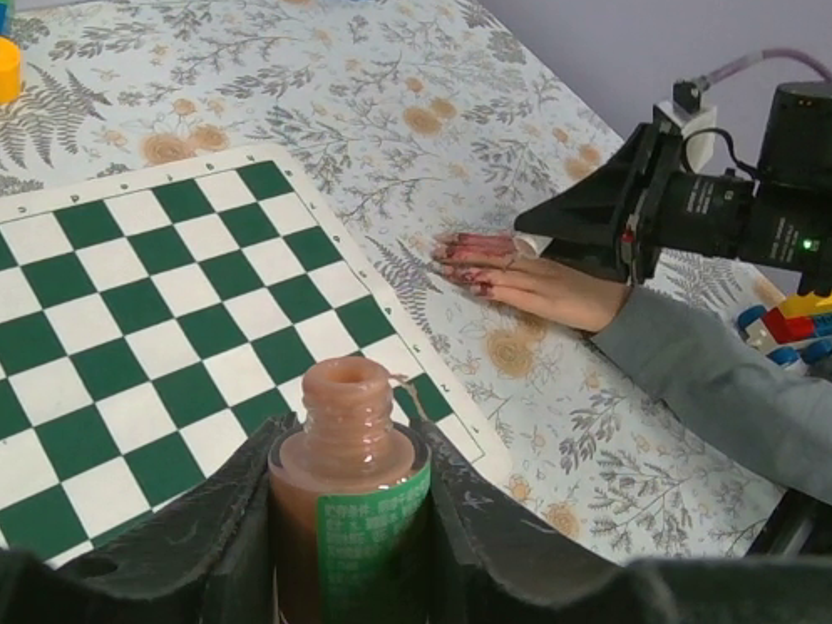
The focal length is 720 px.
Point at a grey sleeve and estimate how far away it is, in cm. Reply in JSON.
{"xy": [829, 444], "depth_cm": 57.0}
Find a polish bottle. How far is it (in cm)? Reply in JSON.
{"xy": [350, 474], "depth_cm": 10.7}
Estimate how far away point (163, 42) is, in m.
0.632
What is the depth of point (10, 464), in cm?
39.6
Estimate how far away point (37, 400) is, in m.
0.421
